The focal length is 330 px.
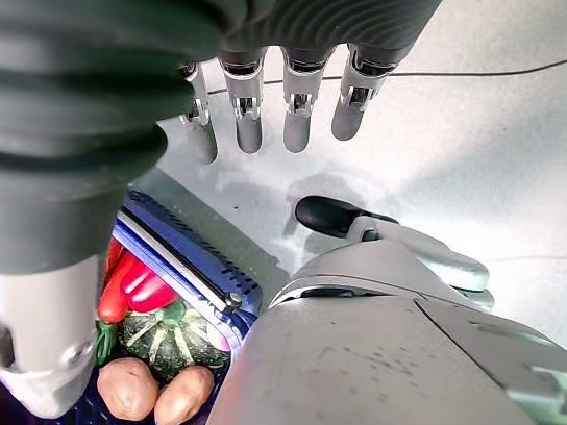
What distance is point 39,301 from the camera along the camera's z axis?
0.062 metres

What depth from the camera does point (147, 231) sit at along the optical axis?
33.4cm

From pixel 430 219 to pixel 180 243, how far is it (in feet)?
1.509

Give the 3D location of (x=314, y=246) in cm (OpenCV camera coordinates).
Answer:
(5.9, 6.6, 64.7)

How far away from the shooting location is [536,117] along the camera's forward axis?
0.588 m

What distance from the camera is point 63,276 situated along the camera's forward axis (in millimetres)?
63

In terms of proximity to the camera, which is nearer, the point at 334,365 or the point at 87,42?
the point at 87,42

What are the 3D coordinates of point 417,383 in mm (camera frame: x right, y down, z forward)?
(35, 45, 87)

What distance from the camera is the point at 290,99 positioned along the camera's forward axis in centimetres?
16.3

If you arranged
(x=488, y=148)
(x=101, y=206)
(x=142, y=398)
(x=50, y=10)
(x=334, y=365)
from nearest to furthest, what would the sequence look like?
(x=50, y=10)
(x=101, y=206)
(x=334, y=365)
(x=142, y=398)
(x=488, y=148)

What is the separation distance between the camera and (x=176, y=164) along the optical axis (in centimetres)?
69.0

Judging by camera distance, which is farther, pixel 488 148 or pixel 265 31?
pixel 488 148

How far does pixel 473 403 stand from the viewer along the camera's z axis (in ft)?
0.273

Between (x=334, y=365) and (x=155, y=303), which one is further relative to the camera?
(x=155, y=303)

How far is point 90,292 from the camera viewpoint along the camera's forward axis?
71 millimetres

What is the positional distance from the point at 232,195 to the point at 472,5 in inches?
21.49

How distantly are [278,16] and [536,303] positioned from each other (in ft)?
2.293

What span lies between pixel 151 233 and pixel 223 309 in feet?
0.363

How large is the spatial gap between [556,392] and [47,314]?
0.425ft

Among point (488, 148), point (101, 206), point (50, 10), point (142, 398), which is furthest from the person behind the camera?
point (488, 148)

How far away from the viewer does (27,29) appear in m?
0.040

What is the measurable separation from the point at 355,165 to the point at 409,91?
6.31 inches

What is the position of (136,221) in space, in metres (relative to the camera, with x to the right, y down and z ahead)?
(-0.155, 0.009, 0.338)
